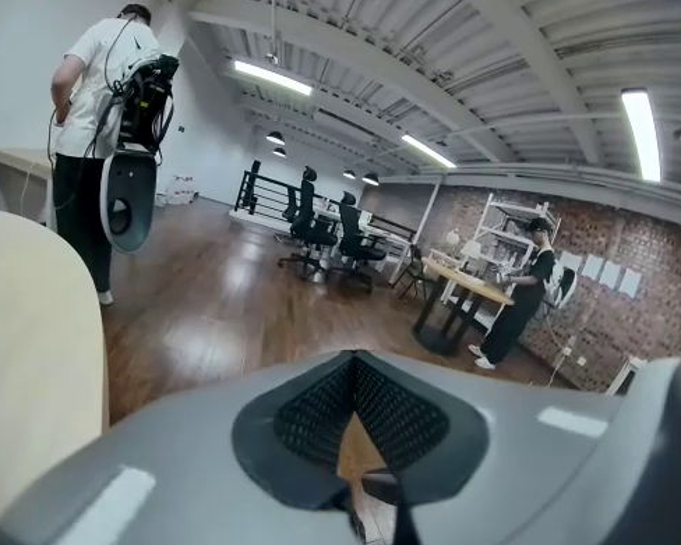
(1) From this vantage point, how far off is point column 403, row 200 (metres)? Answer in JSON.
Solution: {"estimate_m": 4.71}
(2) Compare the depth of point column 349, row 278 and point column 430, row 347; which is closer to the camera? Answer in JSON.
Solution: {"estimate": "point column 430, row 347"}
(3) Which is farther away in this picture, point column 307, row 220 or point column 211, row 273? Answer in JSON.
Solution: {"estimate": "point column 307, row 220"}
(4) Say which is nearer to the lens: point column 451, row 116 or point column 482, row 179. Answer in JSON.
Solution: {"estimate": "point column 451, row 116"}
